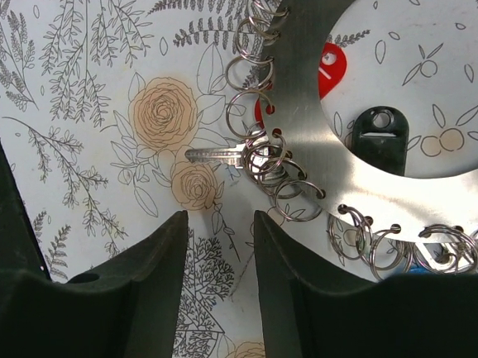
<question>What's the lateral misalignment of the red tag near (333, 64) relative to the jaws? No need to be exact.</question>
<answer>Right by 5 cm.</answer>
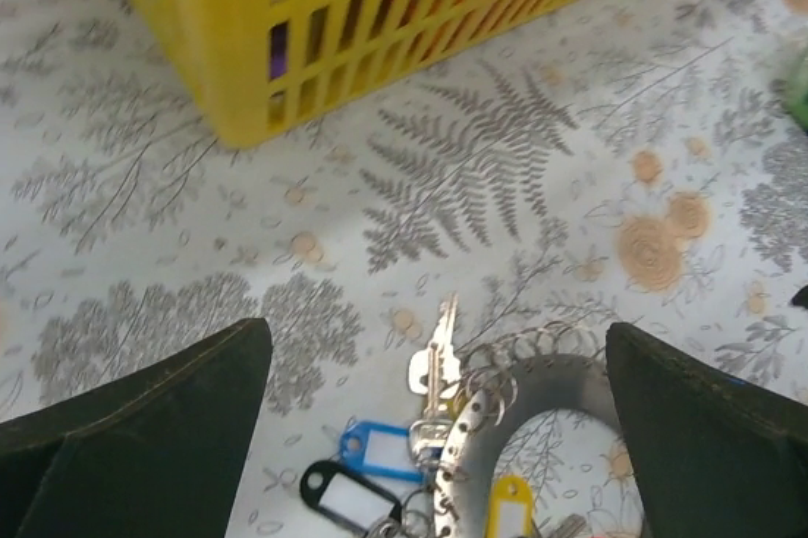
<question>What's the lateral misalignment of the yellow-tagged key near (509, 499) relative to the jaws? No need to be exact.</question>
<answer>Right by 3 cm.</answer>
